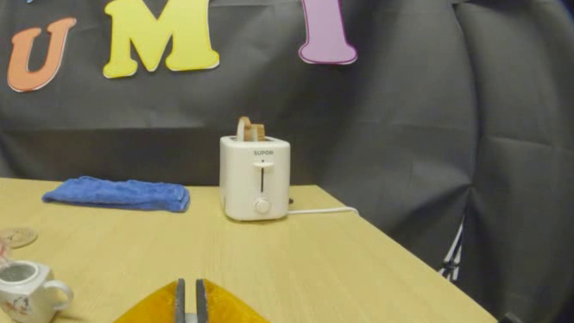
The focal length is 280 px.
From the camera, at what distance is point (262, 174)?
0.51 meters

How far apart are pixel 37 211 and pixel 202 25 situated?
694mm

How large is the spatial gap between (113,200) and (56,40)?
0.69 meters

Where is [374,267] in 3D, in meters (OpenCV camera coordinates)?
(0.136, 0.164, 0.358)

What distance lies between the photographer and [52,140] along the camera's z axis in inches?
24.64

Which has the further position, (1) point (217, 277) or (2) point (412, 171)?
(2) point (412, 171)

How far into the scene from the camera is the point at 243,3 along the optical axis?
0.65m

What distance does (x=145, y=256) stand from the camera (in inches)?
13.19

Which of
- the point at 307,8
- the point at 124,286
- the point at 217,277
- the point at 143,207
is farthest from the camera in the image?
the point at 307,8

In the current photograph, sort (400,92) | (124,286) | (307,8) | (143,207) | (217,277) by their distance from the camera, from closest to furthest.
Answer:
(124,286), (217,277), (143,207), (307,8), (400,92)

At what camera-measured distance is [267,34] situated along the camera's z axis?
2.167 feet

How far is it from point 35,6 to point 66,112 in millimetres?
593

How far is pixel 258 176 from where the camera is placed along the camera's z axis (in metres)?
0.51

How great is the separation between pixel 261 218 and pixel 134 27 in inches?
27.87

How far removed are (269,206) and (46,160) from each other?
29.27 inches

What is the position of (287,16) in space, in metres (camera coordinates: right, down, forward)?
(0.031, -0.432, 0.650)

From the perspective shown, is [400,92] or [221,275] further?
[400,92]

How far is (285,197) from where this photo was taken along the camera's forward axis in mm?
536

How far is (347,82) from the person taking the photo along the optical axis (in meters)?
0.70

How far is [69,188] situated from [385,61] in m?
0.92

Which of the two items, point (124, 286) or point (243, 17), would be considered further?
point (243, 17)

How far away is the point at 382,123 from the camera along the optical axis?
723 mm

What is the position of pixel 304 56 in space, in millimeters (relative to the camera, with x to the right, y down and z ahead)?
(61, -300, 668)
